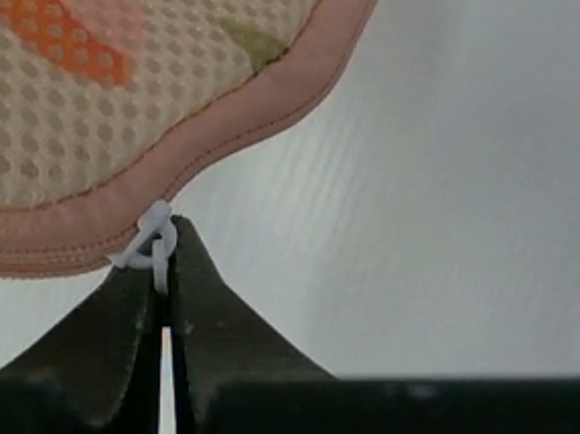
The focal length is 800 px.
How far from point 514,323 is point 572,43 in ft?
0.32

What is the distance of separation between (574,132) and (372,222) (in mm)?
75

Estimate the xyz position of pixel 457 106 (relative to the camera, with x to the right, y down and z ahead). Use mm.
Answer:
(56, -38, 277)

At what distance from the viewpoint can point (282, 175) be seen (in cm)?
27.6

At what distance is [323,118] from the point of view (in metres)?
0.27

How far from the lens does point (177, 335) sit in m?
0.09

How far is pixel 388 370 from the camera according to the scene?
11.58 inches

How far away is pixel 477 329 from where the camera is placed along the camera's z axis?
0.967ft

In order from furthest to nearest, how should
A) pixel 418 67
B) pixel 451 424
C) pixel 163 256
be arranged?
pixel 418 67 → pixel 163 256 → pixel 451 424

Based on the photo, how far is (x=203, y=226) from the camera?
0.906 ft

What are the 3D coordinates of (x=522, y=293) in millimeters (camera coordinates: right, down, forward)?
(79, 25, 294)

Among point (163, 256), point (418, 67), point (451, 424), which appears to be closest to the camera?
point (451, 424)

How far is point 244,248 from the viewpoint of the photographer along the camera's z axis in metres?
0.28

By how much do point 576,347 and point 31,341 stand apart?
19.1cm

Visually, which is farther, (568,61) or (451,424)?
(568,61)

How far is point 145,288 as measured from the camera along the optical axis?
0.11m

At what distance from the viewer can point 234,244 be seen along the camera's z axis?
0.28 m

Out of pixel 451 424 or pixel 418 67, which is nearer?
pixel 451 424

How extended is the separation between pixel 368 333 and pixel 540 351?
0.06m

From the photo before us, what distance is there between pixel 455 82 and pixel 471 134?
0.02 m

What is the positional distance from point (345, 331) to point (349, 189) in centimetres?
5.0

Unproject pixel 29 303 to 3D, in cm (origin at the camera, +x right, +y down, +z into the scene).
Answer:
(-9.2, 3.1, 27.6)
